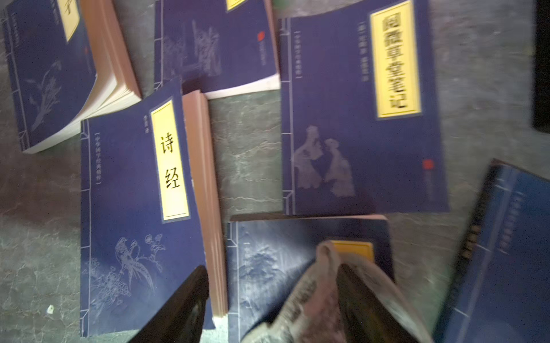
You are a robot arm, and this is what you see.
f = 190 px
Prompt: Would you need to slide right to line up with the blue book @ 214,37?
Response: no

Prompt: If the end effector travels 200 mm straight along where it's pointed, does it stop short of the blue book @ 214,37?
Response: no

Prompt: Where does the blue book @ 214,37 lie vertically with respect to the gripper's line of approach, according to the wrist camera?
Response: up 113 mm

